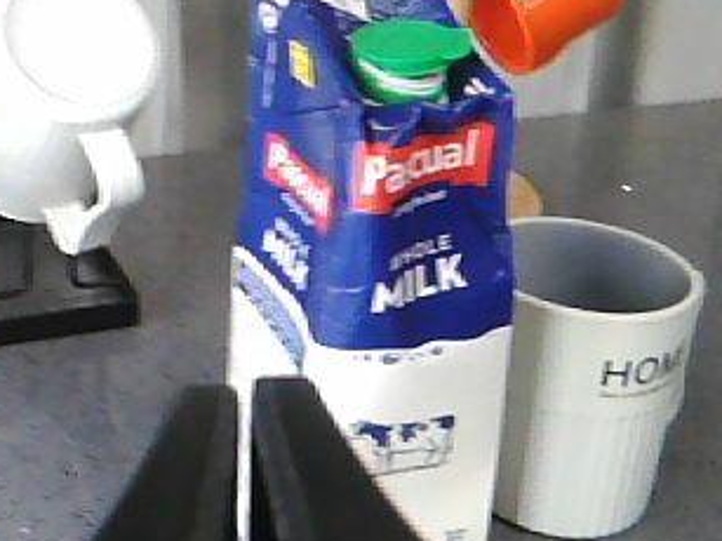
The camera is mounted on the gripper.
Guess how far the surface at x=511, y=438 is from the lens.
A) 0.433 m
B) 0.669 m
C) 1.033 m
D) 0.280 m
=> A
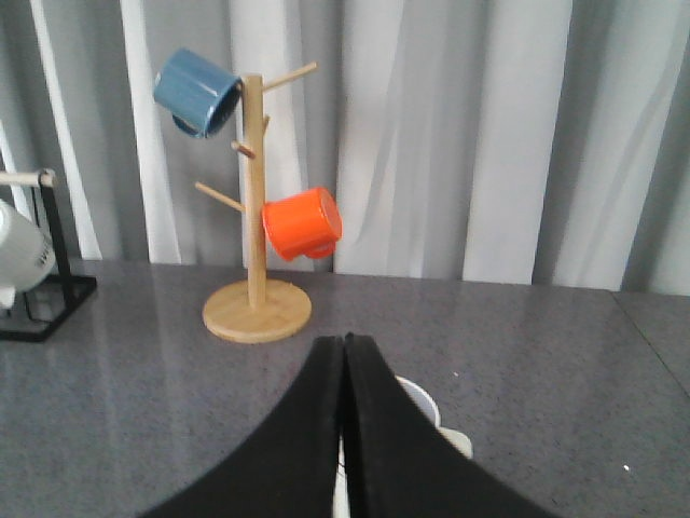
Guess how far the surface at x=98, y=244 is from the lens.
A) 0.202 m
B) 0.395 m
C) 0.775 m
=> C
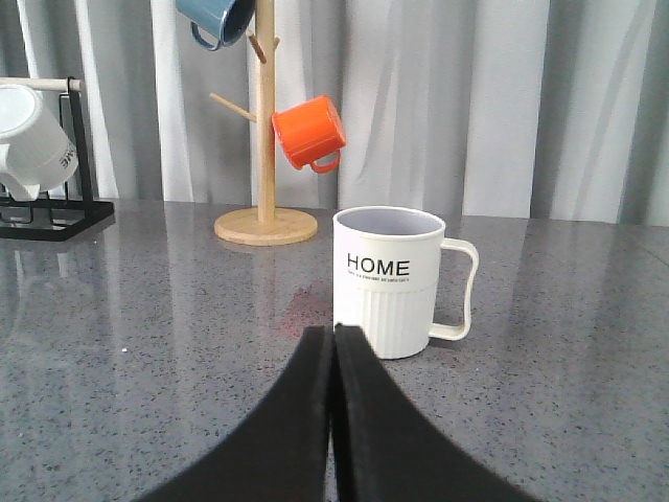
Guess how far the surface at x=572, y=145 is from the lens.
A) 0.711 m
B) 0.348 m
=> A
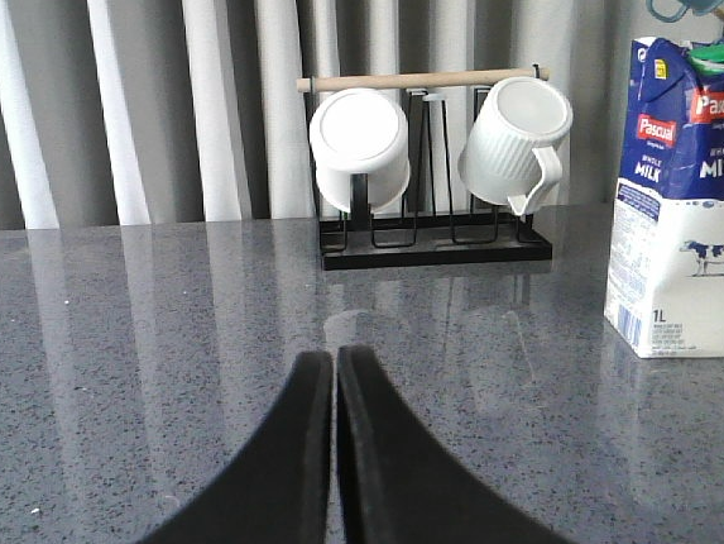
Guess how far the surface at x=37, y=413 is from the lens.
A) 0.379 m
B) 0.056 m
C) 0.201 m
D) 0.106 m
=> A
